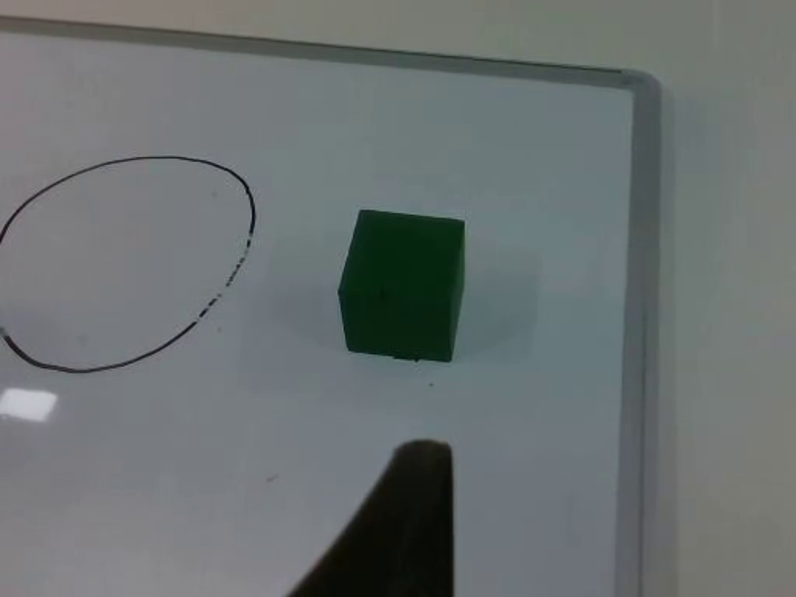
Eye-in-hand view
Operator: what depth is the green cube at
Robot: Approx. 41.2 cm
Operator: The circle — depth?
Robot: Approx. 48.2 cm
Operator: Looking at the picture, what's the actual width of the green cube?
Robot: Approx. 5.4 cm
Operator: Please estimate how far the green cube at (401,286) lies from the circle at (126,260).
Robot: Approx. 16.2 cm
